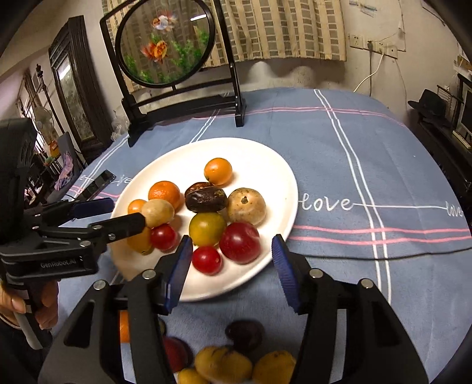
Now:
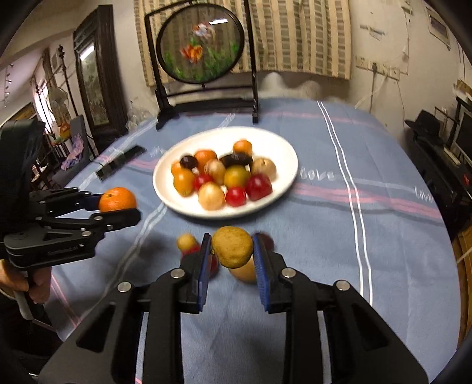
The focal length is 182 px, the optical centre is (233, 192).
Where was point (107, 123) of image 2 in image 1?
[92, 137]
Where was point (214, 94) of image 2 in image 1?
[198, 92]
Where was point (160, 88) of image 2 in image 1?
[128, 98]
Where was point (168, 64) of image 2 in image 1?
[131, 69]
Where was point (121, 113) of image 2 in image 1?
[105, 125]
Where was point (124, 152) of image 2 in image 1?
[93, 180]
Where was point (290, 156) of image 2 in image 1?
[285, 178]
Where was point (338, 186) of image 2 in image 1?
[356, 220]
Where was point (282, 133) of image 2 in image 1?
[274, 137]
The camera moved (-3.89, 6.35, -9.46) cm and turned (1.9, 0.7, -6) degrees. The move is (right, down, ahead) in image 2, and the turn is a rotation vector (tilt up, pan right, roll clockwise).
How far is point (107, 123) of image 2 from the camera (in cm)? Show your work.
Match in image 1: (92, 137)
Lens distortion: too large to triangulate
Estimated depth ≈ 134.6 cm
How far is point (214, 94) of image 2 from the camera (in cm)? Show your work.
Match in image 1: (198, 92)
Lens distortion: too large to triangulate
Estimated depth ≈ 115.6 cm
